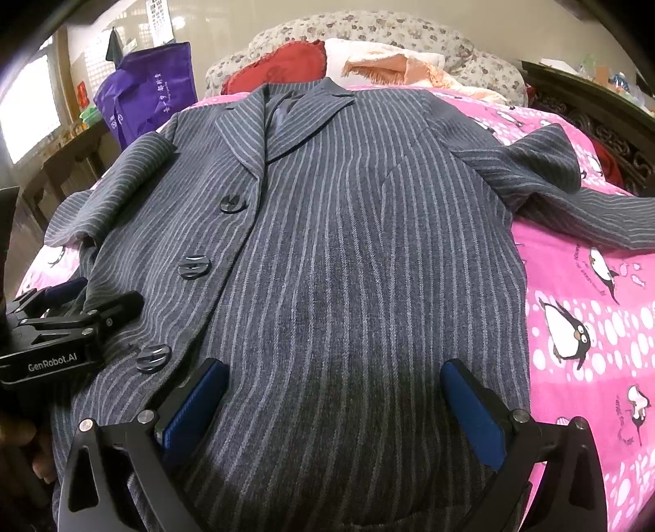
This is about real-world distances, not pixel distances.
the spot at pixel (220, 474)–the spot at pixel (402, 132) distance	279 millimetres.
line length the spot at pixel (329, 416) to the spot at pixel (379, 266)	77 millimetres.
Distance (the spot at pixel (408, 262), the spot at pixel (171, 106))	790 millimetres.
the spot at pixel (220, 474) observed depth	71 millimetres.
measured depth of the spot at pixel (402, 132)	200 millimetres.
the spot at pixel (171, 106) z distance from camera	472 millimetres.
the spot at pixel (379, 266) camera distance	128 millimetres.
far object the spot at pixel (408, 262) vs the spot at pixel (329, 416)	The spot at pixel (408, 262).
